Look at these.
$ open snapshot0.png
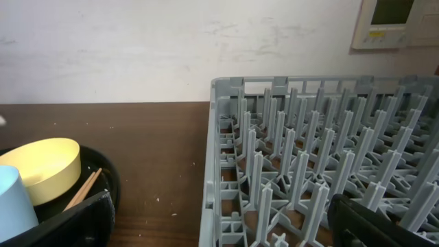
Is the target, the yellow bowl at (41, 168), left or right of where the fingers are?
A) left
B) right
A
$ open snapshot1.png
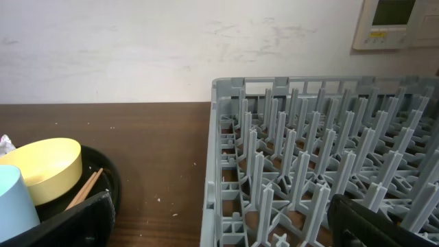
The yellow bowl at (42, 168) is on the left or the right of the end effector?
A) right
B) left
B
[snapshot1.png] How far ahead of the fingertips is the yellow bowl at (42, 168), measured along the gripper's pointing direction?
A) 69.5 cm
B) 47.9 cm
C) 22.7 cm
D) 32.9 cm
C
